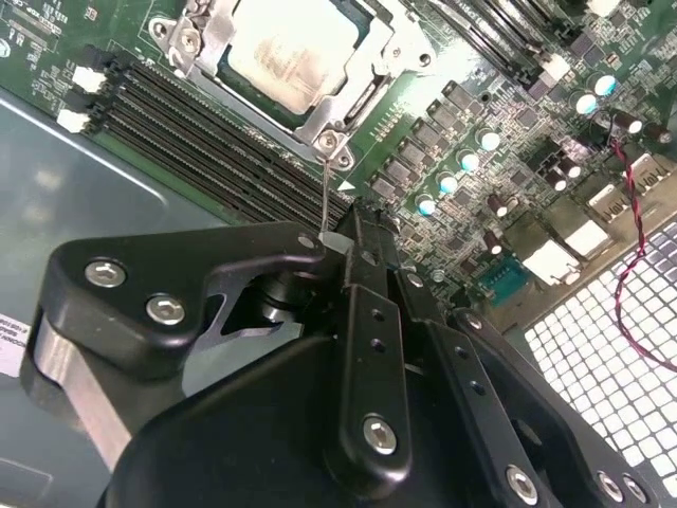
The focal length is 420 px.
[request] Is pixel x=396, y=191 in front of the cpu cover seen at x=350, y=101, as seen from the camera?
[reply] Nope
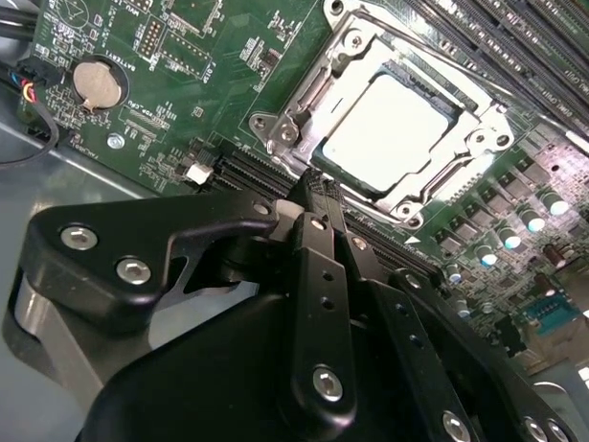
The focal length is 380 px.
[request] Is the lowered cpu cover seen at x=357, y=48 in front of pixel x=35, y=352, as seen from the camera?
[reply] Nope
